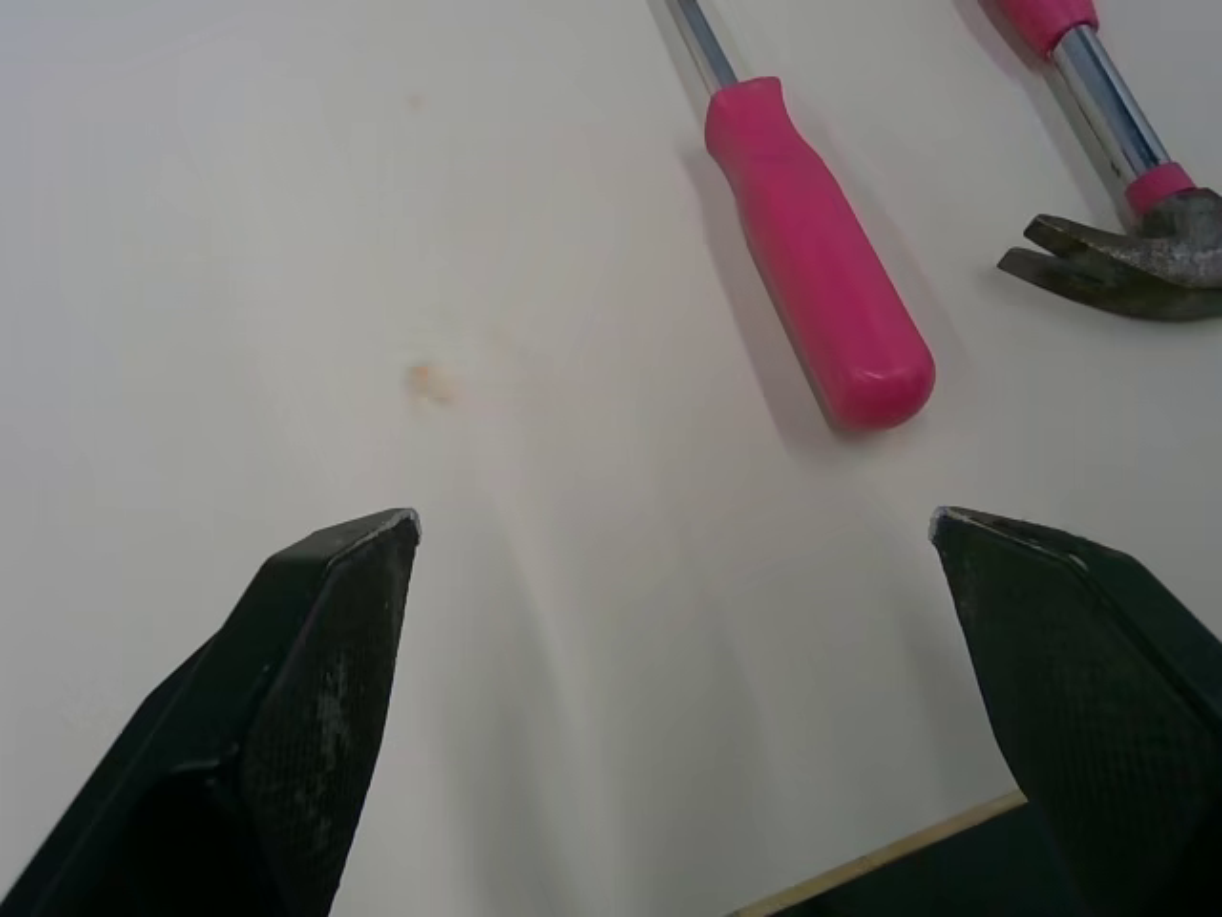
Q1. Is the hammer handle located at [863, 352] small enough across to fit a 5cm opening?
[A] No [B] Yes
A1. B

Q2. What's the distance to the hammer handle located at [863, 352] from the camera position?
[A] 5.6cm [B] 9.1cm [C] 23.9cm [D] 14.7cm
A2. D

